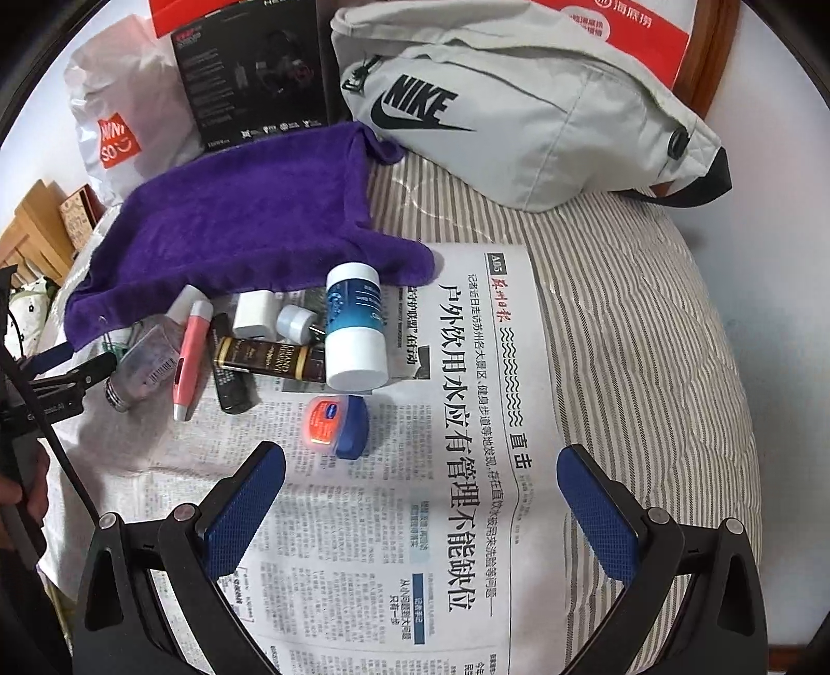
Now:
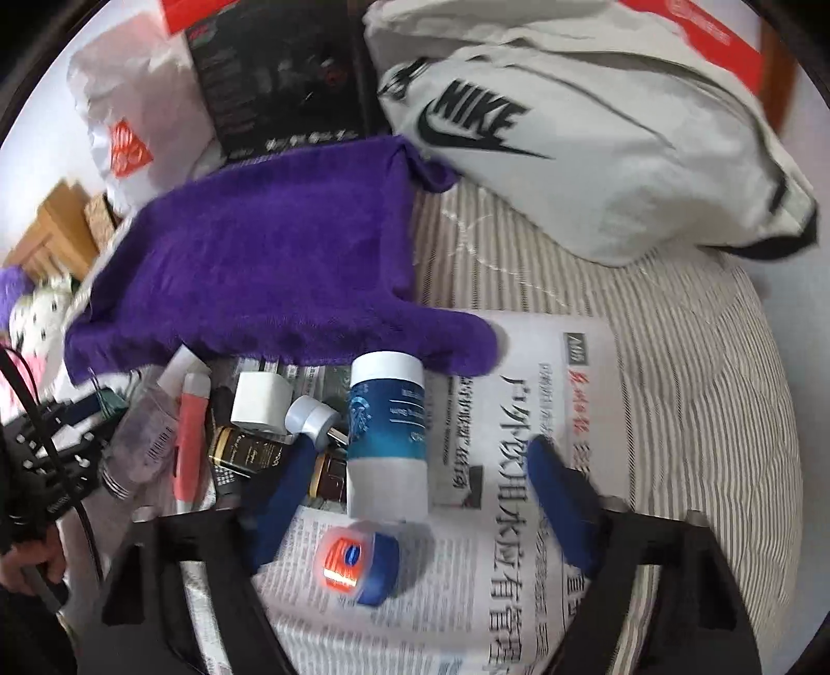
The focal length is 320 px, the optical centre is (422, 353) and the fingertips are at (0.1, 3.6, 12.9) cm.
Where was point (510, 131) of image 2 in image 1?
[444, 112]
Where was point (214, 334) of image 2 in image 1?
[218, 269]
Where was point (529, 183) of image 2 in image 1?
[460, 151]
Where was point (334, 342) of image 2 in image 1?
[313, 265]
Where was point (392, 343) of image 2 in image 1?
[357, 262]
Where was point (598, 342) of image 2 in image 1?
[515, 259]
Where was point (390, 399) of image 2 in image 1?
[356, 291]
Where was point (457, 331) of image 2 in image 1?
[405, 249]
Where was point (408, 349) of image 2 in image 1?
[368, 263]
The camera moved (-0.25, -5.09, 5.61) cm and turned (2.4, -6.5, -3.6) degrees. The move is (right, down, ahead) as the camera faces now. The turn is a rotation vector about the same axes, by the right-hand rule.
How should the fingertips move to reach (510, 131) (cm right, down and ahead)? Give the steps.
Same point in image 1: (444, 112)
Lens distortion: too large to triangulate
Estimated depth ≈ 18.0 cm
Right of the camera ≈ 6.2 cm
Down from the camera ≈ -15.7 cm
From the fingertips = (right, down, depth) − fingertips = (6.2, -15.7, 18.0) − (0.1, 3.6, 12.9) = (6.1, -19.3, 5.1) cm
Is that point where the fingertips would close? no
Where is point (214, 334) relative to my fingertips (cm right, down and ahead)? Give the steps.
Same point in image 1: (218, 269)
Lens distortion: too large to triangulate
Estimated depth ≈ 15.8 cm
Right of the camera ≈ -12.1 cm
Down from the camera ≈ -1.1 cm
From the fingertips = (right, down, depth) − fingertips = (-12.1, -1.1, 15.8) − (0.1, 3.6, 12.9) = (-12.2, -4.7, 2.9) cm
Is that point where the fingertips would close? no
